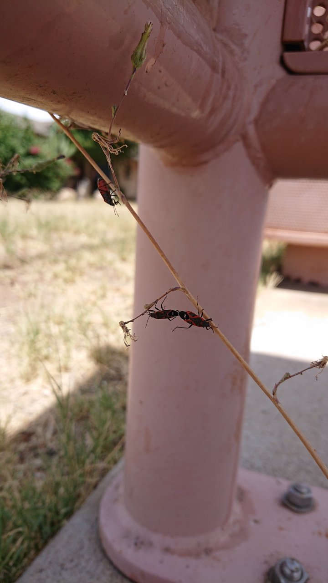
**Along the viewing direction, how far away is the milkweed beetle at (194,320)? In m, please.**
0.217

**How much distance separates the camera from the dry plant stem at (120,102)? In m, please.**
0.207

**delta depth the surface at (160,333) vs the surface at (304,130)? In m, please.**
0.065

**Roughly how far is the vertical pink pipe at (191,358) from the milkweed beetle at (194,320) in the actual scene? In m, please.**
0.161

**depth from camera for the vertical pink pipe at (191,358)
In m, please.**
0.375

